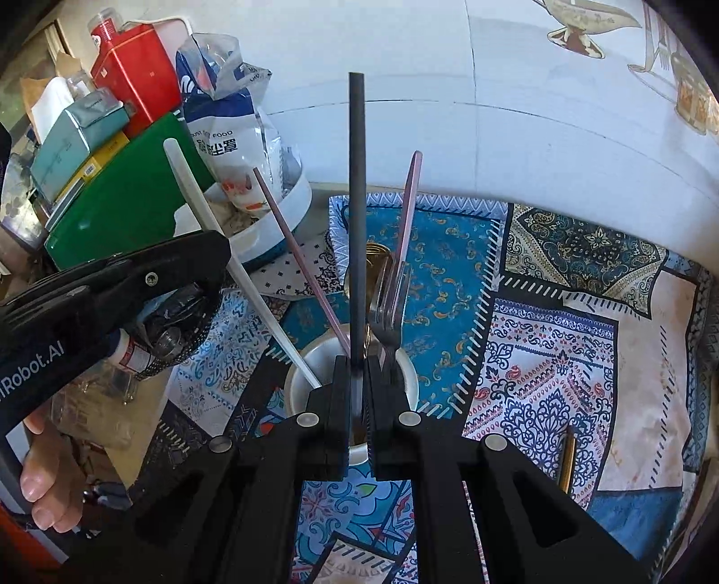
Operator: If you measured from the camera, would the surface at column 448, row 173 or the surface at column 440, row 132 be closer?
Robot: The surface at column 440, row 132.
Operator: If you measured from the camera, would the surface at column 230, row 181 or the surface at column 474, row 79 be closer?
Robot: The surface at column 474, row 79.
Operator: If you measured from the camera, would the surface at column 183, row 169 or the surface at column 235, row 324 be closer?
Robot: The surface at column 183, row 169.
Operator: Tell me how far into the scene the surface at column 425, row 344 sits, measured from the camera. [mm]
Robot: Approx. 277 millimeters.
